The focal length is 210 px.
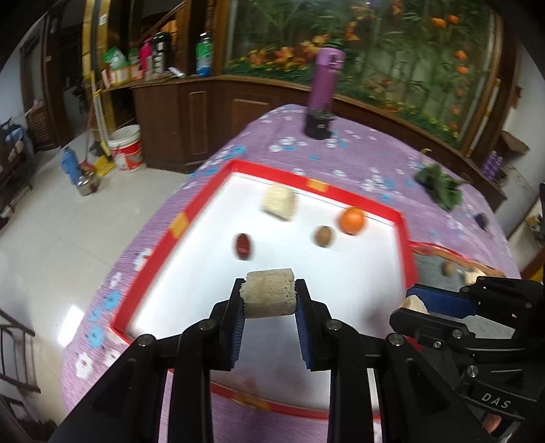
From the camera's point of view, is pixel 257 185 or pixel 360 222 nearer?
pixel 360 222

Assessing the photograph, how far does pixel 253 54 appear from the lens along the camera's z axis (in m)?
0.956

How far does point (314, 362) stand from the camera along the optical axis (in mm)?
64

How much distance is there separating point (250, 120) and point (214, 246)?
50.08 inches

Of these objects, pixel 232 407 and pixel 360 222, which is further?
pixel 360 222

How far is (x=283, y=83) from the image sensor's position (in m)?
1.006

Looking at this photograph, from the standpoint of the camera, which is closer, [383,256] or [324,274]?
[324,274]

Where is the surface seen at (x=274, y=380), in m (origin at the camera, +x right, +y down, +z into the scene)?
(0.003, 0.118, 0.135)

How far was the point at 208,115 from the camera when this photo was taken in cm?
123.5

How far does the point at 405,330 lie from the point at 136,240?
0.876 ft

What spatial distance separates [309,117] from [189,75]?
1.177 m

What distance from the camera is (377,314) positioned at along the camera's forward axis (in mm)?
182

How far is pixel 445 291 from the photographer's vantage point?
10.4cm

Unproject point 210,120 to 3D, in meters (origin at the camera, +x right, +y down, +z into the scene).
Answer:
(-0.417, -0.764, 1.275)

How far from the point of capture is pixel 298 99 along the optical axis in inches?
42.21

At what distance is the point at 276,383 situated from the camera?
0.133 m

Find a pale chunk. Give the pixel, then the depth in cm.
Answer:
(269, 297), 10.0 cm

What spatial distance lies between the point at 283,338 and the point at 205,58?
4.702 ft
